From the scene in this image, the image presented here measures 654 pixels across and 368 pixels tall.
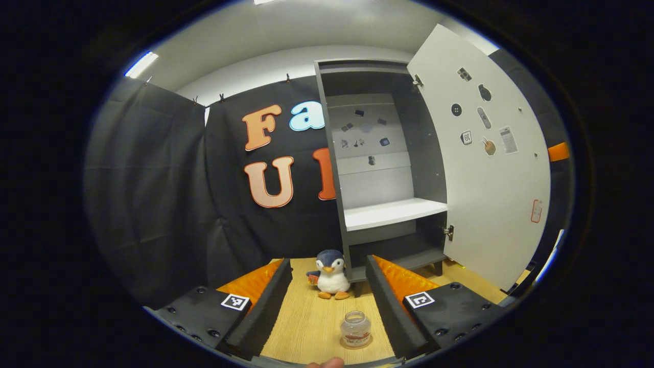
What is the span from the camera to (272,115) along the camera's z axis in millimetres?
935

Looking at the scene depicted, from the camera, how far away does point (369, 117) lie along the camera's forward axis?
730mm

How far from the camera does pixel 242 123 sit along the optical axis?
933 mm

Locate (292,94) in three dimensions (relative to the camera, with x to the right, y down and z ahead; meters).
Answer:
(-0.253, -0.708, 0.942)

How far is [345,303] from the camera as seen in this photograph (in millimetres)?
464

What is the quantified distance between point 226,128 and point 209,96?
1.713ft

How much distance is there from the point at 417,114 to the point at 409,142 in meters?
0.172

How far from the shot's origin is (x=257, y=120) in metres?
0.936

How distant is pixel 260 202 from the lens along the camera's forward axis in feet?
3.086

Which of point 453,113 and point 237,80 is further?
point 237,80

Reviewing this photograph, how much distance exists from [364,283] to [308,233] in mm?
475

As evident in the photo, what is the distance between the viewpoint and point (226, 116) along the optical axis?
3.039 feet

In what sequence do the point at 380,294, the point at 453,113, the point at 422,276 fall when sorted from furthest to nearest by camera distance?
the point at 422,276, the point at 453,113, the point at 380,294

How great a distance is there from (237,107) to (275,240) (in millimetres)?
1089

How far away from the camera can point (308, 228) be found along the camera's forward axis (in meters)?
0.941

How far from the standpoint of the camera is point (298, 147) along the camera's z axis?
934mm

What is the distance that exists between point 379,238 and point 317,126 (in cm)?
78.3

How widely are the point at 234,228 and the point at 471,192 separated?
3.973 ft

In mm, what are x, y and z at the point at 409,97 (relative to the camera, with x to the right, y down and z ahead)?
(340, -434, 548)

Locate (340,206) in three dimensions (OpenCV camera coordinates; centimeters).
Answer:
(2.7, 5.9, 43.9)

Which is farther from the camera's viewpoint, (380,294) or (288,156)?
(288,156)

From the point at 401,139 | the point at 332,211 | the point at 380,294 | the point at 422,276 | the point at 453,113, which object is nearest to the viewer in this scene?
the point at 380,294

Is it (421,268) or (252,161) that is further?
(252,161)
